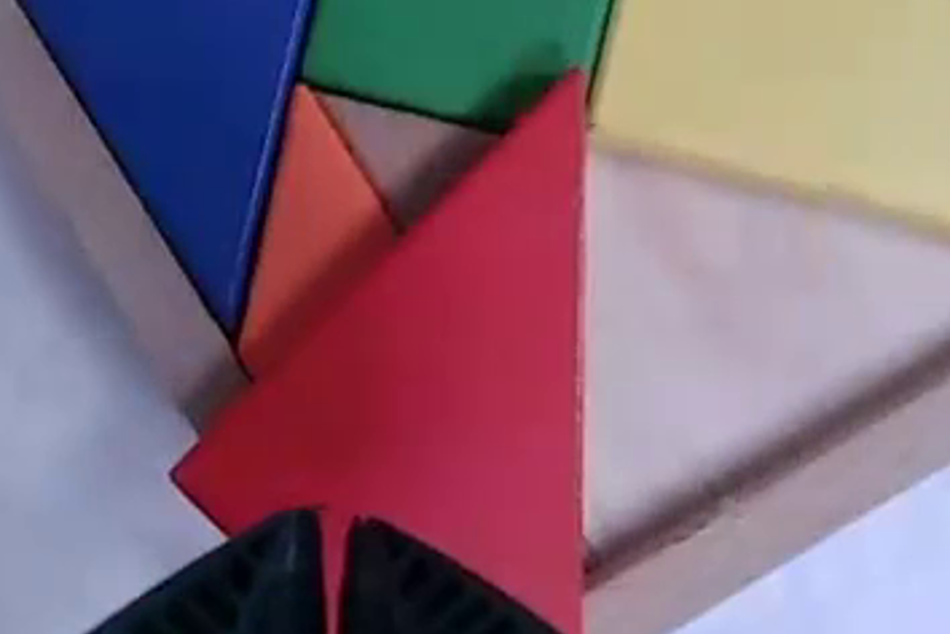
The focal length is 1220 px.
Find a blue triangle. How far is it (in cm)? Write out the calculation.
Pixel: (173, 25)
Edges: (21, 4), (293, 67)
Size in pixels = √((293 − 21)² + (67 − 4)²) = 279 px
Physical size ≈ 3.5 cm
Depth = focal length × physical size ÷ size in pixels = 1220 × 3.5 ÷ 279 = 15.3 cm
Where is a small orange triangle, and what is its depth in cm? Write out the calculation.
Pixel: (328, 227)
Edges: (266, 228), (378, 252)
Size in pixels = √((378 − 266)² + (252 − 228)²) = 115 px
Physical size ≈ 1.5 cm
Depth = focal length × physical size ÷ size in pixels = 1220 × 1.5 ÷ 115 = 15.9 cm
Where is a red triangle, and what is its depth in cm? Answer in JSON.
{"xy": [422, 409], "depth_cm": 14.9}
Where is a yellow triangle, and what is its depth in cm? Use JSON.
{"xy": [793, 47], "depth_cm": 15.7}
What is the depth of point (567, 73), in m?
0.151
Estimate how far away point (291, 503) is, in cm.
15.1
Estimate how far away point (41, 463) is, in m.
0.161
